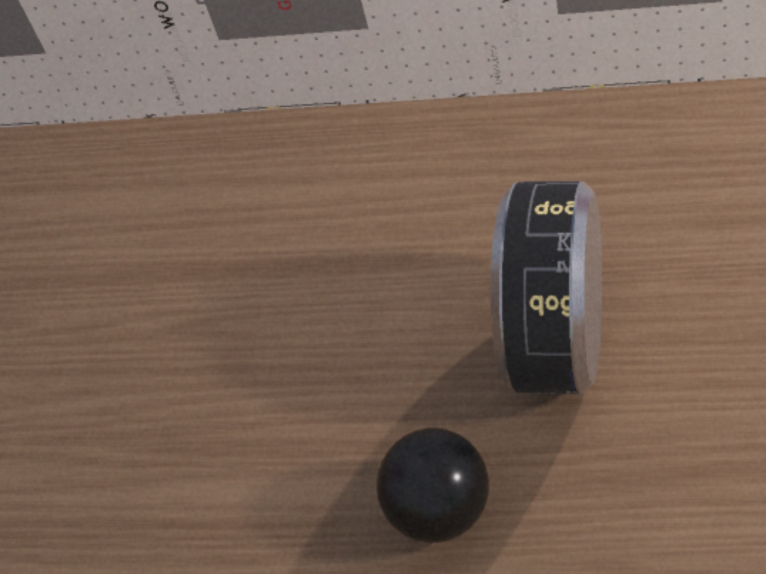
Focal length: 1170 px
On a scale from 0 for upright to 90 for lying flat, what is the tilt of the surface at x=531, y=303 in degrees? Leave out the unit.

41

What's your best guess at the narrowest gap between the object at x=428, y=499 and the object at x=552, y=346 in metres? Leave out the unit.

0.03

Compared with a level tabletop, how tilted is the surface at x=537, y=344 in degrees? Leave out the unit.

71

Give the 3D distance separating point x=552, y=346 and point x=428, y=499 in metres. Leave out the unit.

0.07

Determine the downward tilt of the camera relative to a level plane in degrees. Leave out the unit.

48

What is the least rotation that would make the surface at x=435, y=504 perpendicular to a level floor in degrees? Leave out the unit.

38

